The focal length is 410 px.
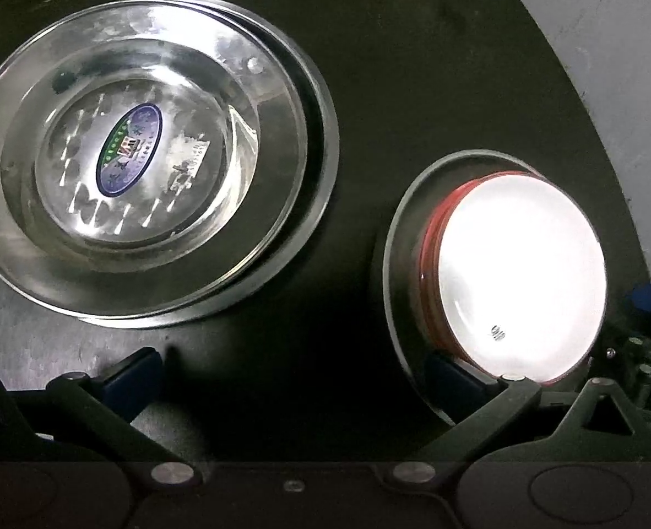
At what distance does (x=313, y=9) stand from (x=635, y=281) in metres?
0.326

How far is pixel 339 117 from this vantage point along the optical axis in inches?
8.58

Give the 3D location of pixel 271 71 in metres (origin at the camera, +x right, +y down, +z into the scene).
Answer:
(-0.025, -0.092, 0.181)

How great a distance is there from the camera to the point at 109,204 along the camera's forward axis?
0.548 feet

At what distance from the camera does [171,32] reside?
6.83 inches

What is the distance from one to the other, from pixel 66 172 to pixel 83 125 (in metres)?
0.026

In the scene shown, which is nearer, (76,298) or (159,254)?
(76,298)

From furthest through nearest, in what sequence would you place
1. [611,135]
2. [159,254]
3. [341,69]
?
[611,135] > [341,69] > [159,254]

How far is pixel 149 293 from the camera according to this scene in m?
0.147

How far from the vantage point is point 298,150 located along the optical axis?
176mm

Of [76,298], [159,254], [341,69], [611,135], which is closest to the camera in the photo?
[76,298]

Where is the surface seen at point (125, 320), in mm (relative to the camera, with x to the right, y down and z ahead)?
(-75, 22, 141)

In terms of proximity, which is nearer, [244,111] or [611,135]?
[244,111]

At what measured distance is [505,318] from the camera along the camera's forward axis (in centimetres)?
15.0

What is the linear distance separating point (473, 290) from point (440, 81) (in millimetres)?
163

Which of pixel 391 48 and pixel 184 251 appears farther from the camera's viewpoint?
pixel 391 48

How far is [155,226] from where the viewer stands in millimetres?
171

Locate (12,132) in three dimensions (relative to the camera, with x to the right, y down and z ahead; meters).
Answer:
(-0.145, -0.062, 0.145)

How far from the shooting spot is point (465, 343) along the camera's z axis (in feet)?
0.479

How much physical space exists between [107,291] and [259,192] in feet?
0.247

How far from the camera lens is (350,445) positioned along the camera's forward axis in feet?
0.604

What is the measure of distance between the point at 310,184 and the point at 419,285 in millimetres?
63

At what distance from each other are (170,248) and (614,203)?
335 millimetres
